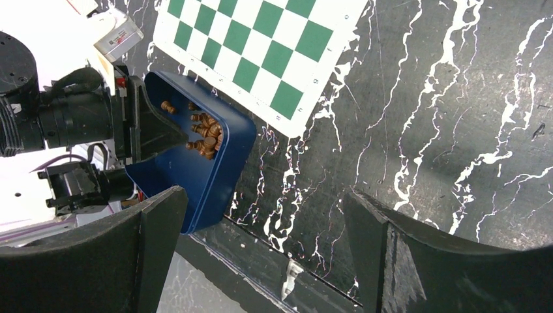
Could you work out how far sideways the hand has to go to line up with the tray at column 195, row 189? Roughly is fine. Just about 0.12 m left.
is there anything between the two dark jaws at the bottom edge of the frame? no, they're open and empty
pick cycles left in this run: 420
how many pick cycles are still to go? 420 pick cycles
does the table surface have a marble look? Yes, it's dark with white marble-like veins.
How far must the jaws travel forward to reach the level of the tray at column 195, row 189? Roughly is fine. About 0.18 m along the axis.
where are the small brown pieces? The small brown pieces are in the blue bin.
